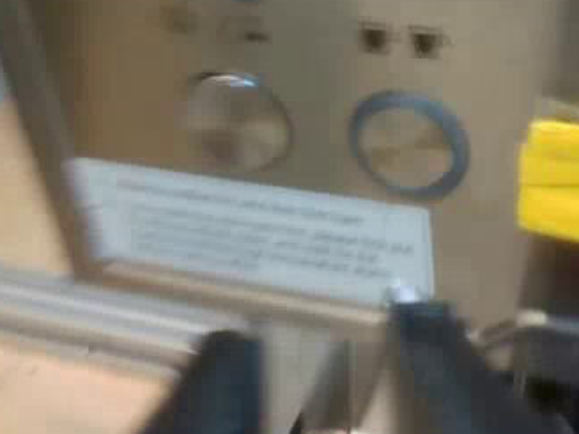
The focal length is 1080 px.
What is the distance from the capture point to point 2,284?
0.585m

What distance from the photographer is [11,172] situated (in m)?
0.694

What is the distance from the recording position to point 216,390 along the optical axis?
0.094m

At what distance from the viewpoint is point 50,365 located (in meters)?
0.539

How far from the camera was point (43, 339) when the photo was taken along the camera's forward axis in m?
0.553

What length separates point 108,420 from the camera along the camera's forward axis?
50.9cm

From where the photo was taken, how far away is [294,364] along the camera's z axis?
45.9cm

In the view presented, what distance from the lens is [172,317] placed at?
551 mm
